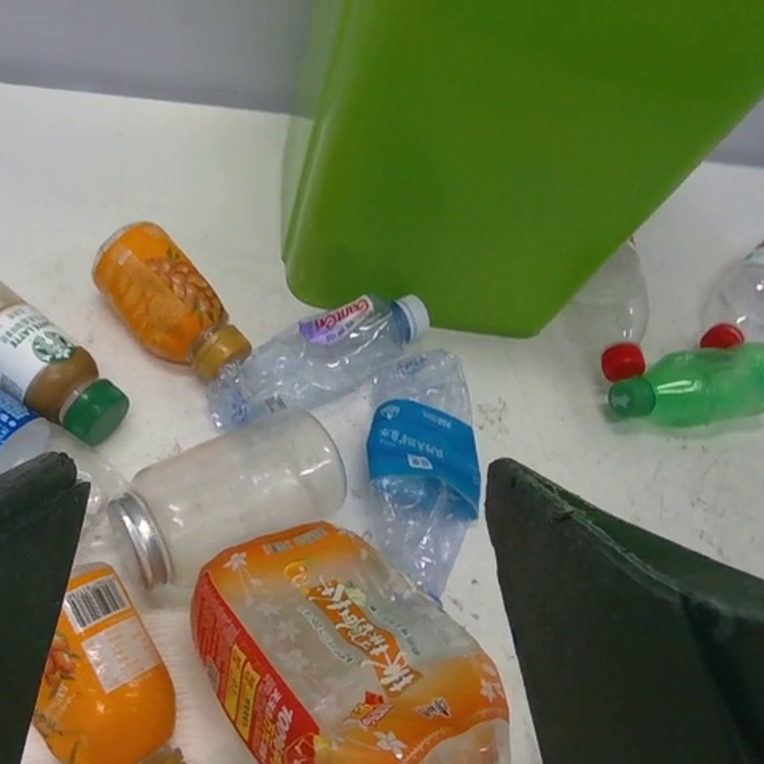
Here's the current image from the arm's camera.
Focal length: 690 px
To move the green bottle located at <707, 385> farther from the middle of the picture, which way would it have to go, left or right?
right
Answer true or false: the crushed orange bottle located at <159, 293> is to the right of the green bottle located at <707, 385>.
false
To bring the crushed orange bottle located at <159, 293> horizontally closer to the white cap located at <413, 306>, is moving it rightward in the image the wrong way?
no
